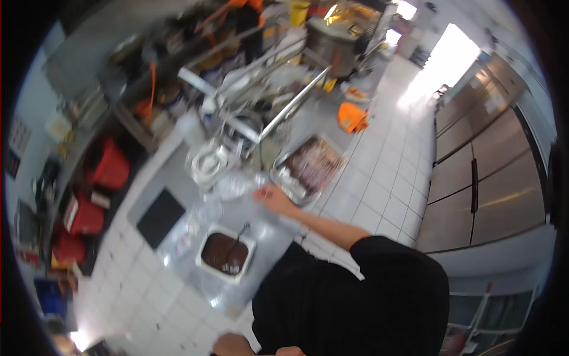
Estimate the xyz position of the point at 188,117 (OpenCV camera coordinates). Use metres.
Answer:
(-0.450, -0.307, 0.734)

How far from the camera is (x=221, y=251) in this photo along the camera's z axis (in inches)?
23.42

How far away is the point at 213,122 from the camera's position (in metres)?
0.782

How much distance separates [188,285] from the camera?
626 mm

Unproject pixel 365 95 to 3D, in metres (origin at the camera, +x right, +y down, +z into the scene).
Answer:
(0.549, -0.588, 1.032)

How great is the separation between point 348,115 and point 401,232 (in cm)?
146.2

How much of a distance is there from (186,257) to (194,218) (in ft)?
0.545

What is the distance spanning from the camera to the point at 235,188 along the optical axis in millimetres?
701

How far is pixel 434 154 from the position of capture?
1955mm

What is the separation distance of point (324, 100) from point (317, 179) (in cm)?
55.7

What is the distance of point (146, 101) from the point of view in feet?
3.853

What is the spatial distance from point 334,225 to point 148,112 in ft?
5.941

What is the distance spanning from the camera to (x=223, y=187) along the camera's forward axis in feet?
2.282

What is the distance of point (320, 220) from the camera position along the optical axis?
0.503 m

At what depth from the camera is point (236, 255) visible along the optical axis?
0.609 metres

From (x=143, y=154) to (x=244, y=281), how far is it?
1753 millimetres

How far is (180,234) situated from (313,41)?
1258mm

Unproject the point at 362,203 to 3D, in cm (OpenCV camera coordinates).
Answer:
(78.4, 20.5, 169.3)
